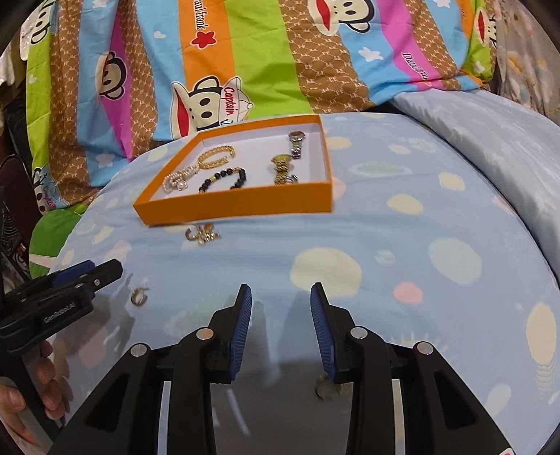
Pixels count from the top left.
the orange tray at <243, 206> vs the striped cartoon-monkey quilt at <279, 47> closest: the orange tray
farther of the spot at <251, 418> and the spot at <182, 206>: the spot at <182, 206>
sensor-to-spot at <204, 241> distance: 19.4cm
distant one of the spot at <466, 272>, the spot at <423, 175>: the spot at <423, 175>
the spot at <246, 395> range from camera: 9.9cm
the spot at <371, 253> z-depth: 15.4cm
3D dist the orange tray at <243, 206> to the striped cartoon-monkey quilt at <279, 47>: 49.0cm
